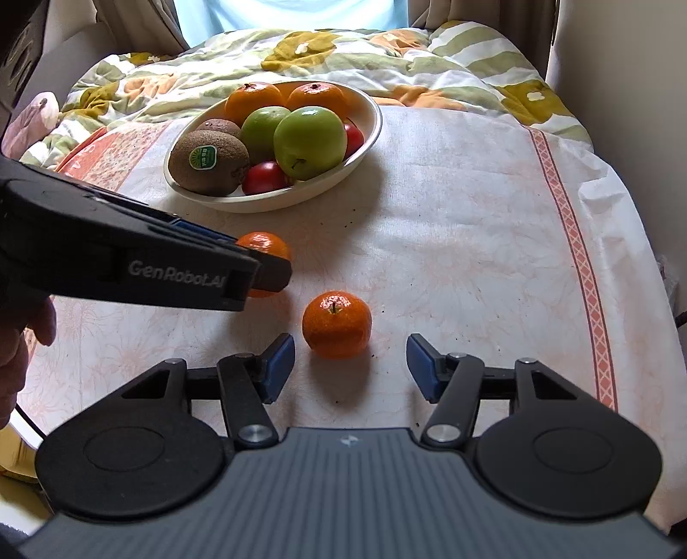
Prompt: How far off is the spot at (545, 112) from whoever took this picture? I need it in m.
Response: 0.590 meters.

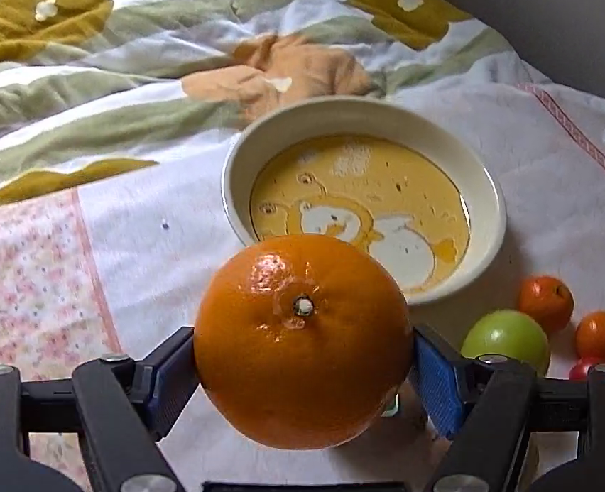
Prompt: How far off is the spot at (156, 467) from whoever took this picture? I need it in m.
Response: 0.068 meters.

